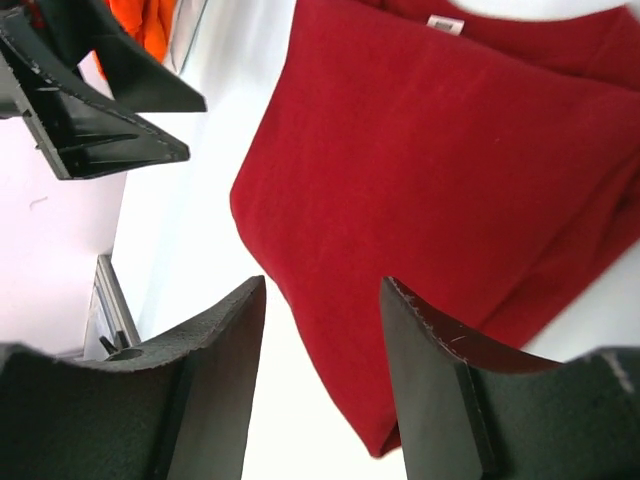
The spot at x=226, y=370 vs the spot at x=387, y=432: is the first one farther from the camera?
No.

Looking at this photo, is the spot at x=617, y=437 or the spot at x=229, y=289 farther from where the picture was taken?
The spot at x=229, y=289.

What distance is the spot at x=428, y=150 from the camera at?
23.6 cm.

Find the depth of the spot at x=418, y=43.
24.2 cm.

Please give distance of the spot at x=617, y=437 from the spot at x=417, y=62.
24.3 cm.

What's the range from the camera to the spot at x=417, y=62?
24.3 cm.

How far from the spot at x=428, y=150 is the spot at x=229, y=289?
26.3 cm.

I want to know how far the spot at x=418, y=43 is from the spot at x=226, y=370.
22.3 cm.

